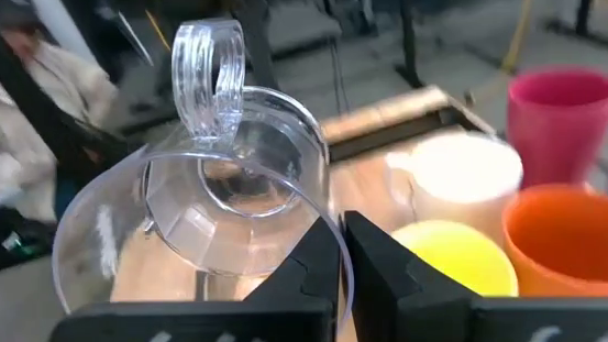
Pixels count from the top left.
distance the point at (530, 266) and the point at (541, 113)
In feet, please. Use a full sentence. The 3D distance between the point at (530, 266) and the point at (541, 113) comes to 0.4 feet.
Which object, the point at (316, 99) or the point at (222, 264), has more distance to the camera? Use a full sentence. Between the point at (316, 99) and the point at (222, 264), the object deeper in the scene is the point at (316, 99).
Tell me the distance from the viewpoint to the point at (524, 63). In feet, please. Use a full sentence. The depth at the point at (524, 63) is 9.0 feet.
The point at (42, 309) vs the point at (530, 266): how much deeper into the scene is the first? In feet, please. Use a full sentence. Behind the point at (530, 266), at a greater camera distance, sits the point at (42, 309), by 5.9 feet.
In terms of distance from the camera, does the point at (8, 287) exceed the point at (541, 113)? Yes
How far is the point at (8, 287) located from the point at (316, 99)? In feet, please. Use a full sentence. The point at (8, 287) and the point at (316, 99) sit about 8.2 feet from each other.
